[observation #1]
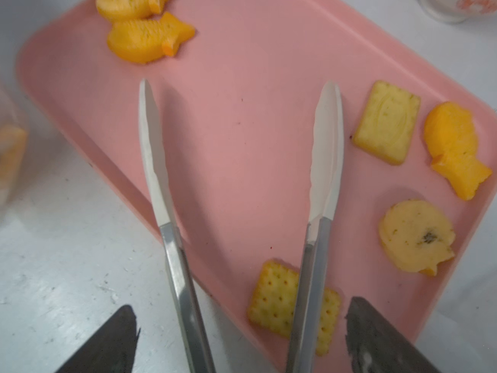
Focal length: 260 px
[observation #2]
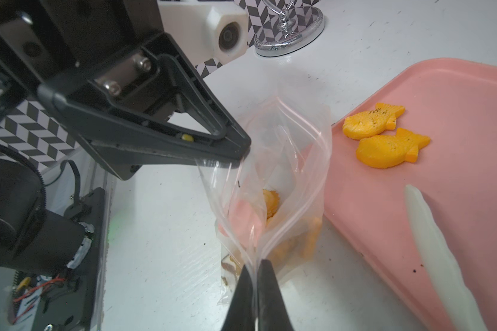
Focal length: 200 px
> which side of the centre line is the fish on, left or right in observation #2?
Right
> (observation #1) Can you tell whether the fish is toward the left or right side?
Left
